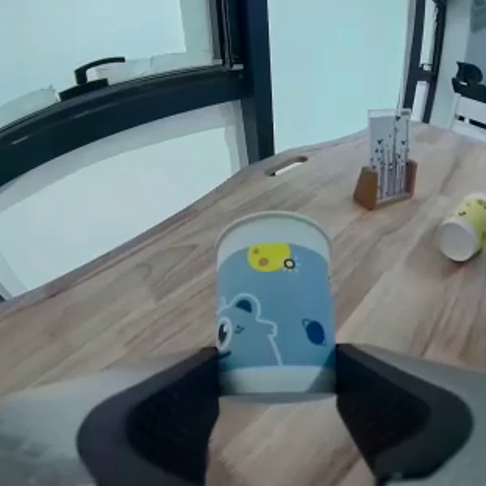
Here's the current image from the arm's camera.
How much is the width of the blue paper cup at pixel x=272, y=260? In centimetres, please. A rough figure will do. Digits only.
5
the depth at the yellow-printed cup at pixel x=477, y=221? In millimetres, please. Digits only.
226
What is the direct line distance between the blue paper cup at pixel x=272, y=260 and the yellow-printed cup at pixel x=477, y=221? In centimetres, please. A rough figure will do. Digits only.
27
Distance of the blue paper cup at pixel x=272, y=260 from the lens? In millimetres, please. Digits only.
102
